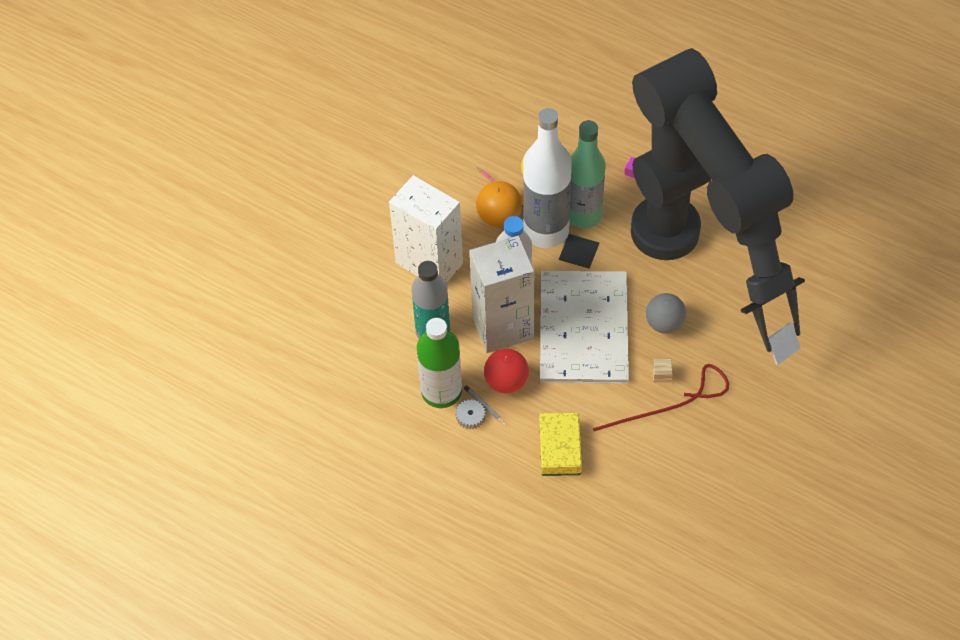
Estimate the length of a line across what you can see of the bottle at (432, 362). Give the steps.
True size ≈ 6.2 cm
Opposite edges: (418, 364), (459, 361)
Size in pixels = sqrt((459 - 418)^2 + (364 - 361)^2) = 41 px
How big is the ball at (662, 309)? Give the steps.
True size ≈ 6.4 cm
Opposite edges: (652, 299), (680, 327)
Size in pixels = sqrt((680 - 652)^2 + (327 - 299)^2) = 40 px
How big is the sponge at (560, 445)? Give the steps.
True size ≈ 9.8 cm
Opposite edges: (559, 413), (561, 475)
Size in pixels = sqrt((561 - 559)^2 + (475 - 413)^2) = 62 px
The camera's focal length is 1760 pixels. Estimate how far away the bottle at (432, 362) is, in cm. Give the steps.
Depth = focal length * true size / size in pixels = 1760 * 6.2 / 41 = 266.1 cm
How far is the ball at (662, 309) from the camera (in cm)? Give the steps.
Depth = focal length * true size / size in pixels = 1760 * 6.4 / 40 = 281.6 cm
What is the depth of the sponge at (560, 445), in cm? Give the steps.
Depth = focal length * true size / size in pixels = 1760 * 9.8 / 62 = 278.2 cm
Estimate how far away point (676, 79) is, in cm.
257.6
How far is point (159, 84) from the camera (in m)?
3.106
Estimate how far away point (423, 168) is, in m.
2.996
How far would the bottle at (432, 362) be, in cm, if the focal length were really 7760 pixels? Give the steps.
Depth = focal length * true size / size in pixels = 7760 * 6.2 / 41 = 1173.5 cm
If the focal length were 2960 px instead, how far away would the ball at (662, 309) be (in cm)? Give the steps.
Depth = focal length * true size / size in pixels = 2960 * 6.4 / 40 = 473.6 cm
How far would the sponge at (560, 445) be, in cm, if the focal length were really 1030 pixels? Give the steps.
Depth = focal length * true size / size in pixels = 1030 * 9.8 / 62 = 162.8 cm
